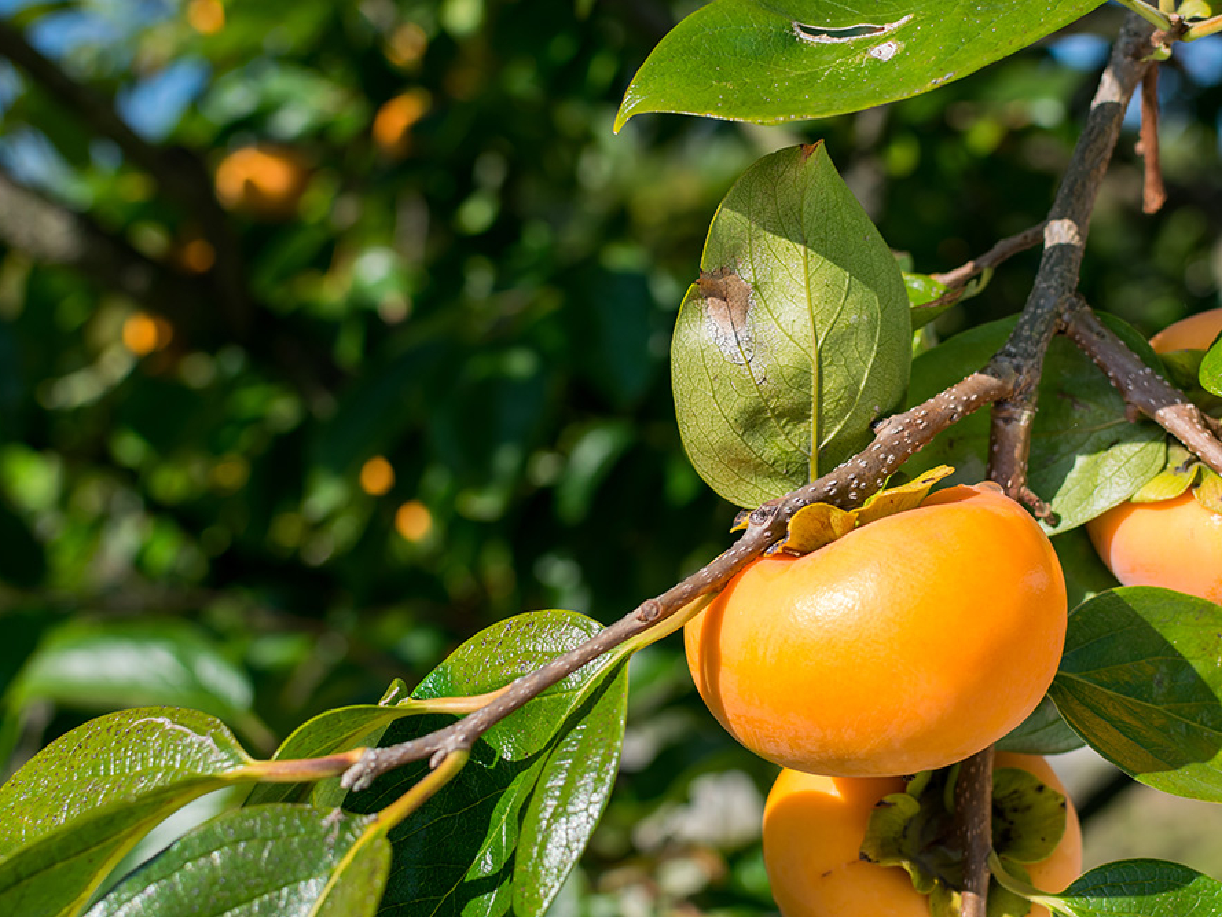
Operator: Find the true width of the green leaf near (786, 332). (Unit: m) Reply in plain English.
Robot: Side to side, the width of the green leaf near (786, 332) is about 0.051 meters.
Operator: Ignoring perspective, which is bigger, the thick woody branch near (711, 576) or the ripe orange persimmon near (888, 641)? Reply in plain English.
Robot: Taking the thick woody branch near (711, 576) and the ripe orange persimmon near (888, 641) at their real sizes, the bigger is the thick woody branch.
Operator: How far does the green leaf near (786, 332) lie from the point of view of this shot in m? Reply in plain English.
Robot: The camera sees the green leaf near (786, 332) at a depth of 0.330 meters.
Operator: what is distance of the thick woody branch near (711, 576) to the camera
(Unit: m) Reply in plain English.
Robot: From where the picture was taken, the thick woody branch near (711, 576) is about 0.307 meters away.
